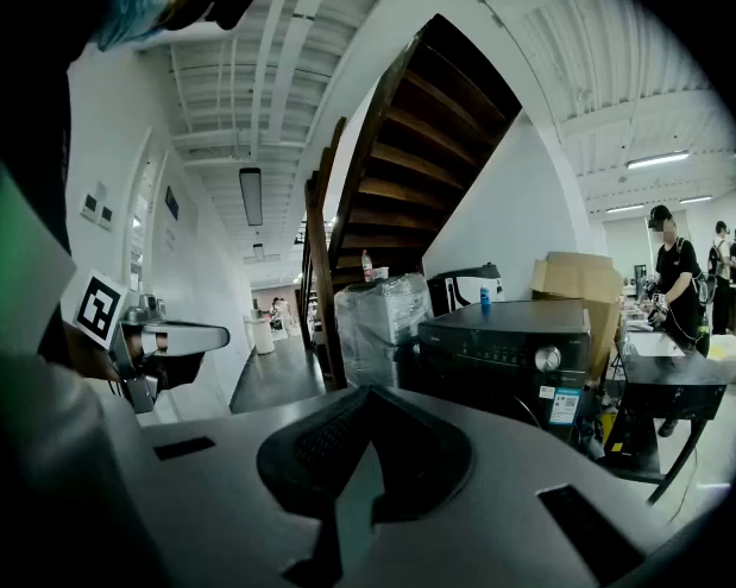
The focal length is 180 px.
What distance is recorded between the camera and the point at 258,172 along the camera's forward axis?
1349mm

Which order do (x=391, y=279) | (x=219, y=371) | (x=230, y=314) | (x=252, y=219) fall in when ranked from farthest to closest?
(x=230, y=314) → (x=252, y=219) → (x=219, y=371) → (x=391, y=279)

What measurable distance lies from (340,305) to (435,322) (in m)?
0.794

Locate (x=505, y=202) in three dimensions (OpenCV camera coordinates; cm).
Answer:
(131.9, -89.0, 136.7)

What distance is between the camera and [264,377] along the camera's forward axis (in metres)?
2.355

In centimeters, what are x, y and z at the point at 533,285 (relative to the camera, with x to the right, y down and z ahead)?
(101.9, -5.7, 87.3)

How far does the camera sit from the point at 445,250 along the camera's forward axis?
2033 millimetres

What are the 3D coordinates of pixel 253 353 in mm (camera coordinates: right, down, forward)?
(-2683, 1383, 3698)

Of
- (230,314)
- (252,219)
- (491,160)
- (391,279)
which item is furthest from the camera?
(230,314)

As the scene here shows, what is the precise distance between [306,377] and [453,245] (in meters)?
2.535

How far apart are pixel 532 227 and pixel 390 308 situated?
1.520 meters

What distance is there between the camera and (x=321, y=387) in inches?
75.52

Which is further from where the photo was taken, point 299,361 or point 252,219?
point 299,361

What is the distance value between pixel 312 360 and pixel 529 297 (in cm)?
316.7

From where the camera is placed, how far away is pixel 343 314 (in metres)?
1.318

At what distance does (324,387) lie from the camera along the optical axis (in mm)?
1908

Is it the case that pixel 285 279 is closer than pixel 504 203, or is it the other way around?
pixel 504 203

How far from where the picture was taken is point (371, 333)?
3.644 feet

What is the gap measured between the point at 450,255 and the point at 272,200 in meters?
2.594

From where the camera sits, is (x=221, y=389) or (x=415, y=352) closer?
(x=415, y=352)

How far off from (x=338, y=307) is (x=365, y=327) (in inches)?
13.29

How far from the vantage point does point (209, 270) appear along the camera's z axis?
180.9 cm

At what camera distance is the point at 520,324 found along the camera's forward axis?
0.439m
